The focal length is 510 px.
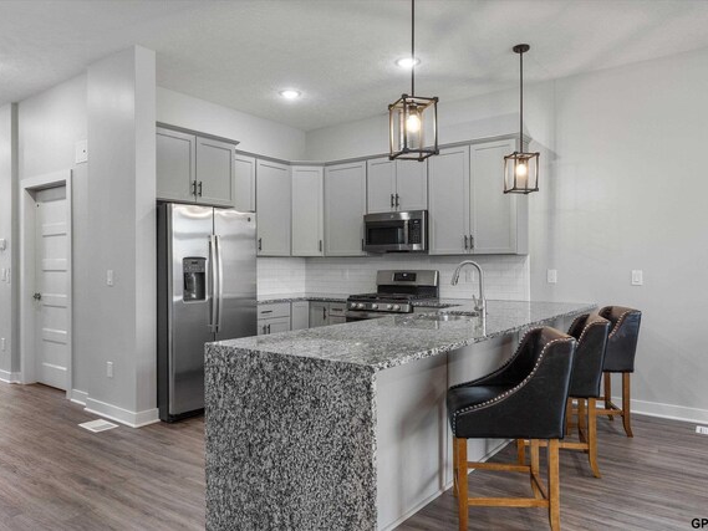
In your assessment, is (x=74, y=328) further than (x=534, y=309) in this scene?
Yes

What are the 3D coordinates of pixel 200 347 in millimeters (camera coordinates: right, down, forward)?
(-1264, 678, 4220)

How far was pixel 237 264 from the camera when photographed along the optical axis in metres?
4.50

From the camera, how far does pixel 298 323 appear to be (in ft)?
18.3

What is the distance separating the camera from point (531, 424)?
2.11m

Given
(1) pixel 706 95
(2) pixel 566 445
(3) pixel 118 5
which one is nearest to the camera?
(2) pixel 566 445

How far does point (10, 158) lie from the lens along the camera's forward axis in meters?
5.37

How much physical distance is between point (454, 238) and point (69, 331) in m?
3.68

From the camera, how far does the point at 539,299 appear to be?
474cm

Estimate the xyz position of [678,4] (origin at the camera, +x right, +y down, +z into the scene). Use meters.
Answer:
(2.09, -1.68, 3.32)

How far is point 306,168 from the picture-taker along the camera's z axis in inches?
232

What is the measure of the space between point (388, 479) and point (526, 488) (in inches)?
38.9

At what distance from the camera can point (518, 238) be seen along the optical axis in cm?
460

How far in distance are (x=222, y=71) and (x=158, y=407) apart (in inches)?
113

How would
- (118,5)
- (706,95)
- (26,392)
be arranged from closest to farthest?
1. (118,5)
2. (706,95)
3. (26,392)

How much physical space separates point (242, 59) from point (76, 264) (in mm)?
2378

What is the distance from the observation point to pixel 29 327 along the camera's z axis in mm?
5249

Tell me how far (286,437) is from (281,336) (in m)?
0.54

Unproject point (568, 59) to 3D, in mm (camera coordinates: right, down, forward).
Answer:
(1746, -1686, 4199)

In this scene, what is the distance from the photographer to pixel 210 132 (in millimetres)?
5269

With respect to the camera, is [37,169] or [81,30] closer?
[81,30]

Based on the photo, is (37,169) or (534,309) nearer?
(534,309)

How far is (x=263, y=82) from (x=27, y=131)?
2.59m
